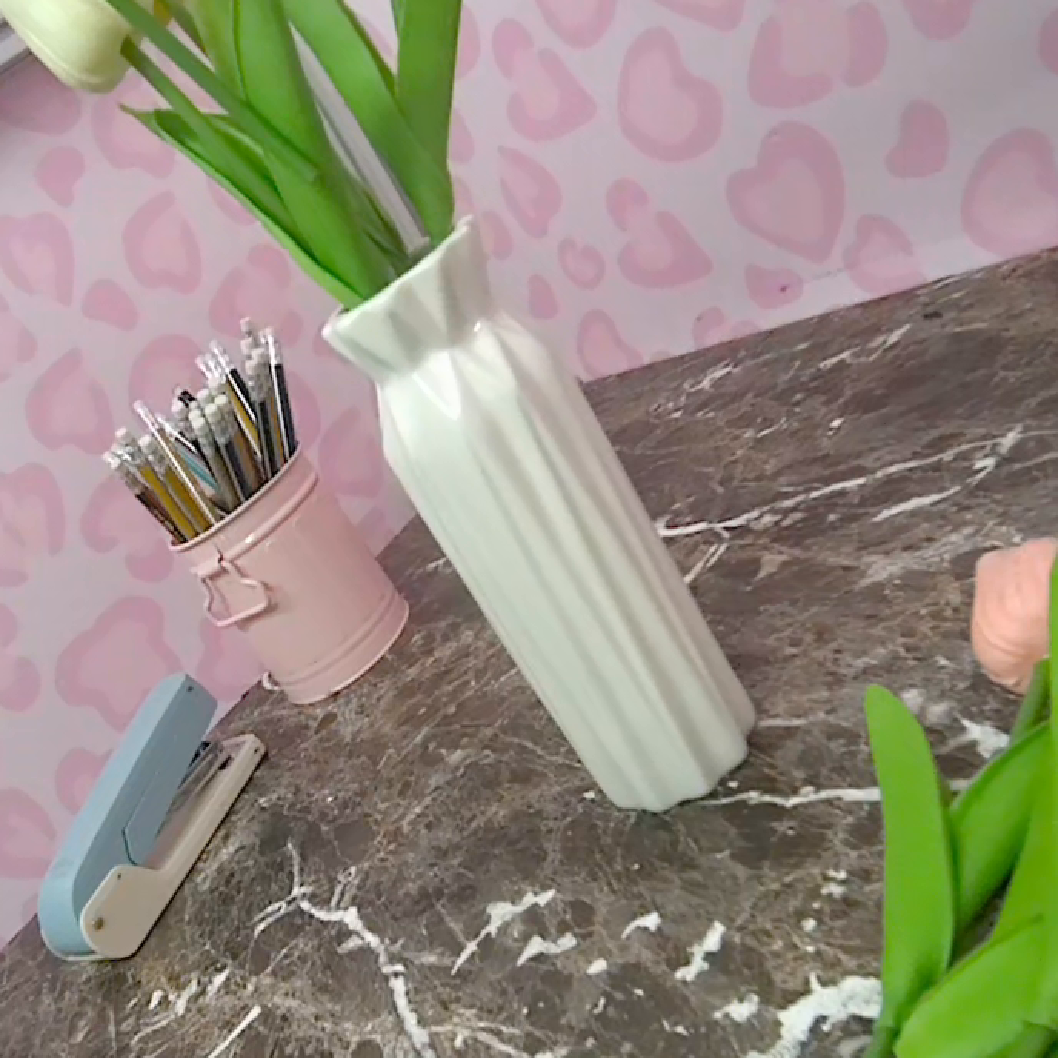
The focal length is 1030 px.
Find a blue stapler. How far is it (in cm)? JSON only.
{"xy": [143, 800], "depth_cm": 52.8}
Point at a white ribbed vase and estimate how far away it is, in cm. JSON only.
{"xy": [543, 546], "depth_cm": 30.3}
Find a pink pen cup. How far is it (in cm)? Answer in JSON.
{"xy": [300, 577], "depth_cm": 56.8}
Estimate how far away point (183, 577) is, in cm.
74.8
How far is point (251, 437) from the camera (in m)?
0.543
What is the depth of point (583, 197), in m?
0.695
